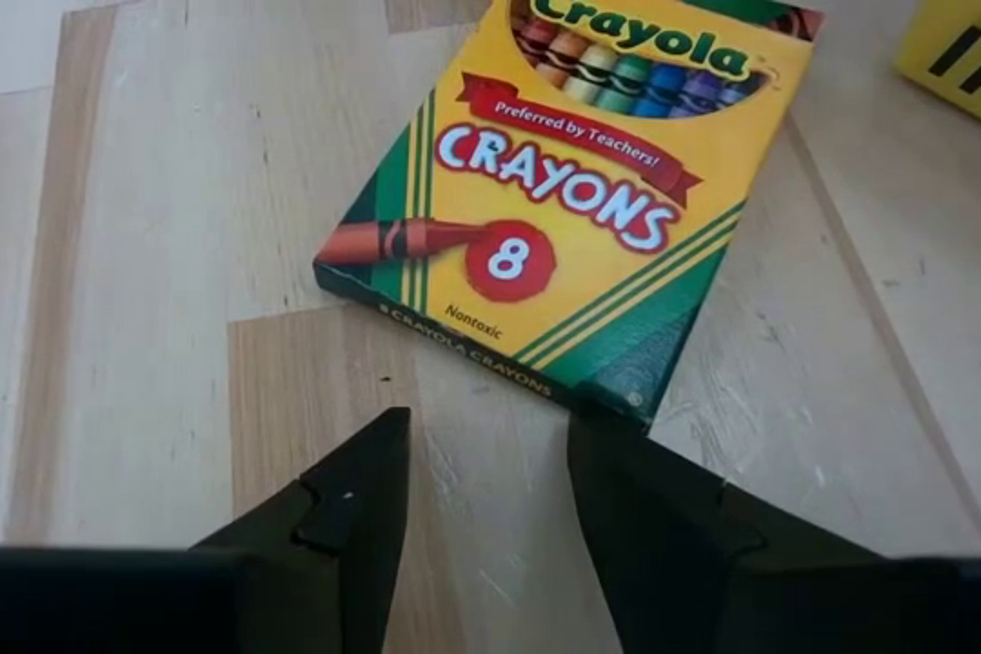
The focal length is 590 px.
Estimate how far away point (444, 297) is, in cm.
11.3
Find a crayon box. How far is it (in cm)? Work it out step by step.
Location: (529, 238)
Edge pixels: (427, 94), (733, 228)
Apparent size = √((733 - 427)² + (228 - 94)²) = 334 px
Real size ≈ 7.0 cm
Depth = focal length × real size / apparent size = 590 × 7.0 / 334 = 12.4 cm
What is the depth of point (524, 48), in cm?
13.3
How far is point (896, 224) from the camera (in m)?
0.13
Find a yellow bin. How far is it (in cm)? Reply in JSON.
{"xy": [956, 57], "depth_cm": 12.7}
